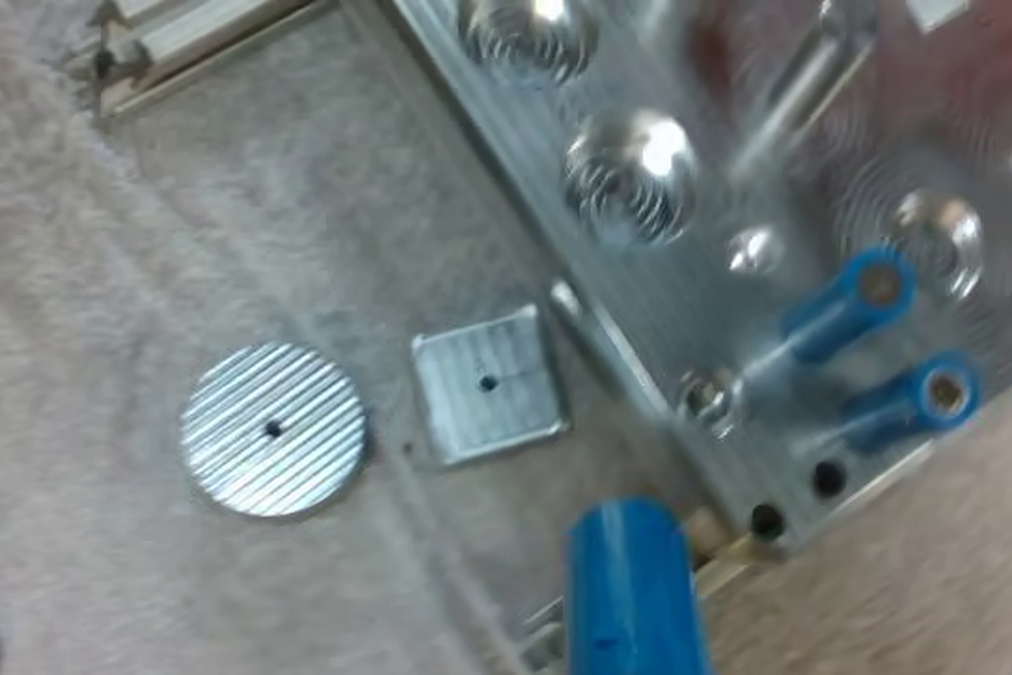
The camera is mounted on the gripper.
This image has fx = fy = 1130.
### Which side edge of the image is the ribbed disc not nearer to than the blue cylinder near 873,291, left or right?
Right.

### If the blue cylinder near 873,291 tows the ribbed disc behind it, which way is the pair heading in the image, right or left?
Right.

